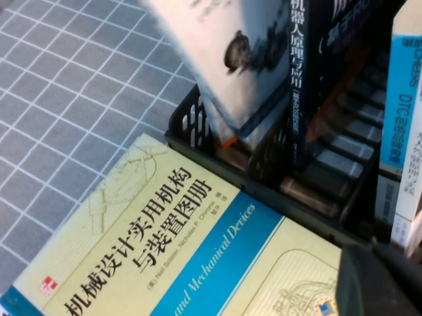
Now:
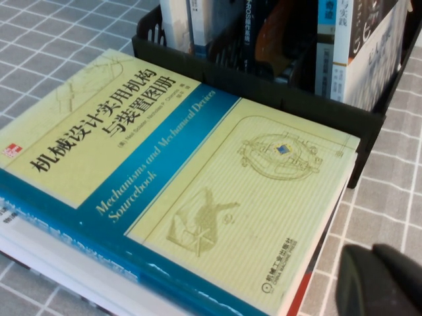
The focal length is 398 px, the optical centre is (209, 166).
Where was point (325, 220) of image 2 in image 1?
out of view
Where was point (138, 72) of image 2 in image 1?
[171, 173]
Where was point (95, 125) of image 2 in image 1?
[126, 254]
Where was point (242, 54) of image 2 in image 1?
[291, 139]
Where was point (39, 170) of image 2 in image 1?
[73, 315]
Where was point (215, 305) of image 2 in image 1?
out of view
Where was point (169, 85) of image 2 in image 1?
[204, 195]
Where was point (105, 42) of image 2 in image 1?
[147, 82]
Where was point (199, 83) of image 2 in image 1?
[237, 191]
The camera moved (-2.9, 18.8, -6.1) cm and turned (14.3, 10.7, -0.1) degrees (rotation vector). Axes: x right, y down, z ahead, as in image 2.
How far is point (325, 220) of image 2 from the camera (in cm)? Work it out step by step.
Match in image 1: out of view, so can't triangulate
Depth: about 29.3 cm
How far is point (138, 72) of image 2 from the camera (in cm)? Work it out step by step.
Match in image 1: (171, 173)
Lens distortion: small
Corrected for the turn = (171, 173) rotated by (-14.3, -10.7, 0.1) degrees = (90, 277)
Shift in y = 277 - 72 = 205 px
Pixels from centre = 277 - 166 = 111 px
Depth = (focal length * move down - pixels from centre * move ahead) / shift = (398 * 18.8 - 111 * (-6.1)) / 205 = (7482.4 - (-677.1)) / 205 = 8159.5 / 205 = 39.8 cm
